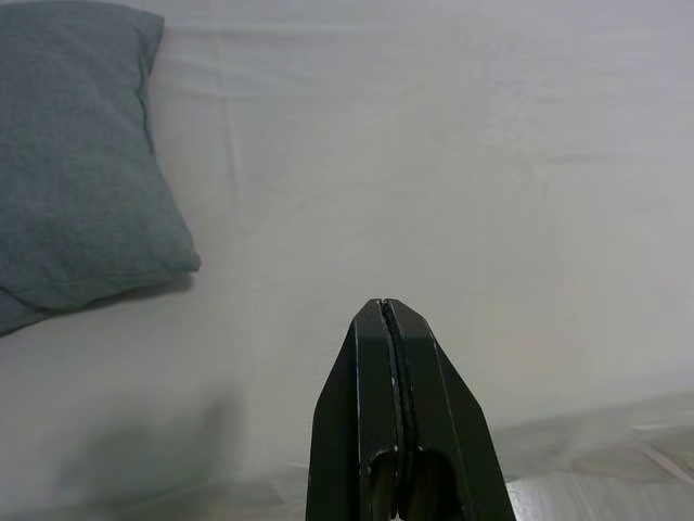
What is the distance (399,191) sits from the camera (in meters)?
0.383

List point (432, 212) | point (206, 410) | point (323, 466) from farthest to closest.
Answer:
1. point (432, 212)
2. point (206, 410)
3. point (323, 466)

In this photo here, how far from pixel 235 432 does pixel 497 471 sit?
0.261 metres

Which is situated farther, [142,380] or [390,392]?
[142,380]

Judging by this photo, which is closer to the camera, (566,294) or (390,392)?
(390,392)

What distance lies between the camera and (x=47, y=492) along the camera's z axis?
28.9cm

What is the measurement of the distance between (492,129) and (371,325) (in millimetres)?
379

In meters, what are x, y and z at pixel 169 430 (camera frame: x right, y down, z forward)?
(-0.119, 0.119, 0.294)

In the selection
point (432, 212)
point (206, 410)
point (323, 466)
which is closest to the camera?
point (323, 466)

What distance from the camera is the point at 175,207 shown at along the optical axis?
354mm

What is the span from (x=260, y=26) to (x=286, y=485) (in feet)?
1.639

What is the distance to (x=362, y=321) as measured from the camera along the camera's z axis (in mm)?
92

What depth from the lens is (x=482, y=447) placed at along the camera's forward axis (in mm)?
68

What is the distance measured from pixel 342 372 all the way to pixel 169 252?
27.9cm

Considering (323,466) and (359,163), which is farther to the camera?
(359,163)

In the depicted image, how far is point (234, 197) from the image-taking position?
387 millimetres

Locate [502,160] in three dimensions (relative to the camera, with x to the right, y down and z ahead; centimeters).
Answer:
(14.2, -8.5, 39.5)

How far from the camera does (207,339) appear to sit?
1.042ft

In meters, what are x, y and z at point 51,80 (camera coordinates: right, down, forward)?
(-0.236, -0.138, 0.350)

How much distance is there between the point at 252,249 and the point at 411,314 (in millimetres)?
278

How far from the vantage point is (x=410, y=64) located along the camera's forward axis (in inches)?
18.89

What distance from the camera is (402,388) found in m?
0.076

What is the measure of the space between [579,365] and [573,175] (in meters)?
0.174
